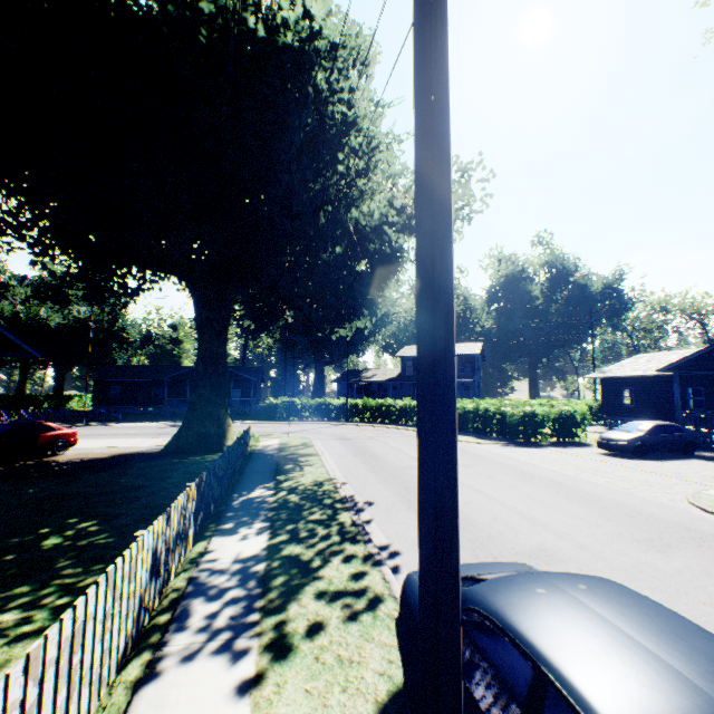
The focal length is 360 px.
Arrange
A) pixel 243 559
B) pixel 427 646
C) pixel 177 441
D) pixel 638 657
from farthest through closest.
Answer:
1. pixel 177 441
2. pixel 243 559
3. pixel 638 657
4. pixel 427 646

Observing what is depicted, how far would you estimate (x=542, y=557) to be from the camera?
269 inches

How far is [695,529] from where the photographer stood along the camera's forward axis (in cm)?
821

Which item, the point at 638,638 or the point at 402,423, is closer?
the point at 638,638

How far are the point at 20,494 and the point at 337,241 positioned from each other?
1434 cm

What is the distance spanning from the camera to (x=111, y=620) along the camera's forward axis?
3.72 metres

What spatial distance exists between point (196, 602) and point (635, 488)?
1307 cm

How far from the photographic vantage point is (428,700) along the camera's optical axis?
175cm

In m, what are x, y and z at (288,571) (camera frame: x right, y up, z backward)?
(-1.16, -3.62, -6.02)

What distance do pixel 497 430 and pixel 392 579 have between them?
20570 millimetres

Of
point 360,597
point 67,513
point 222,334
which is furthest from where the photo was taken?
point 222,334

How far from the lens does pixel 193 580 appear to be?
5.74 metres

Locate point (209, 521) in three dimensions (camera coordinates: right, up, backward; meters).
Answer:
(-3.48, -3.87, -8.40)

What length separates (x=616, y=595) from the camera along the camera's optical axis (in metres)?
2.70

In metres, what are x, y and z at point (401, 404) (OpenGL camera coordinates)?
(4.22, -4.54, -34.16)

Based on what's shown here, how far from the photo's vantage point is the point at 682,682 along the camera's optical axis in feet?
6.17

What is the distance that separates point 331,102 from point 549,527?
578 inches

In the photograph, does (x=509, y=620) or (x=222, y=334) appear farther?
(x=222, y=334)

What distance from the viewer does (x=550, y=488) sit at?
1165 centimetres

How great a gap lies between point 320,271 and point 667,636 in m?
19.2

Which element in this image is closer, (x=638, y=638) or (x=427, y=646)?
(x=427, y=646)

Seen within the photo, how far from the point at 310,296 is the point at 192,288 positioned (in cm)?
700

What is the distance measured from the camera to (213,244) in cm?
1455
